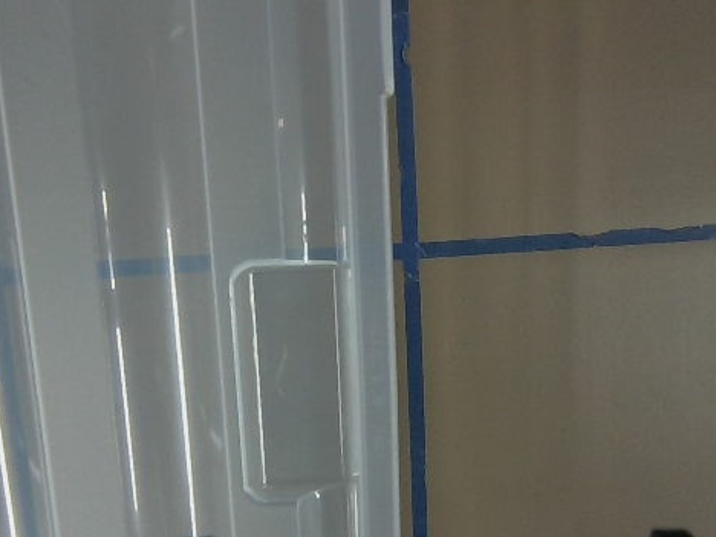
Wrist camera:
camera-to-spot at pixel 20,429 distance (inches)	16.8
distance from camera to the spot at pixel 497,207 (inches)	16.9
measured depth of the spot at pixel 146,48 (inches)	15.7
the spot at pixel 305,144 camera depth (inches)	16.3
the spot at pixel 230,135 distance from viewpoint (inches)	16.2
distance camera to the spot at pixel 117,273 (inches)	16.4
